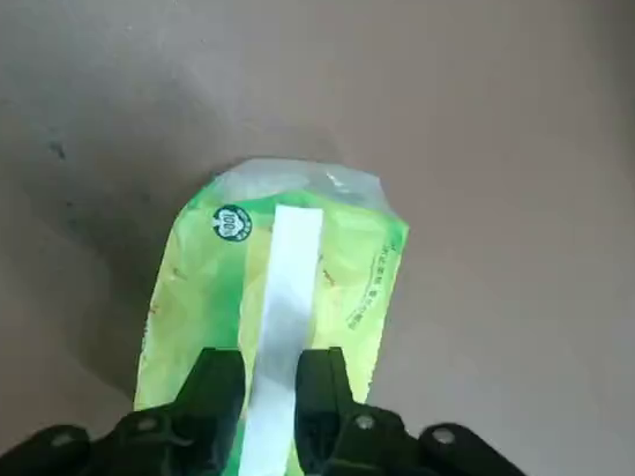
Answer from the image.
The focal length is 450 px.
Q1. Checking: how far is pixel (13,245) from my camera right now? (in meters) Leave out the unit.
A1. 0.185

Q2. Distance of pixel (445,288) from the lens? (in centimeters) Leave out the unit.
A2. 26.5

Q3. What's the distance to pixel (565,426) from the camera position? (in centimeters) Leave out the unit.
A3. 33.4

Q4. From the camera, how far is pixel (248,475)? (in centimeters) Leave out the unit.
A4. 16.8

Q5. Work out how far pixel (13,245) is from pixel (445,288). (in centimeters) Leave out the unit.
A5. 22.2

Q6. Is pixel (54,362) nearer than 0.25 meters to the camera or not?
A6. Yep

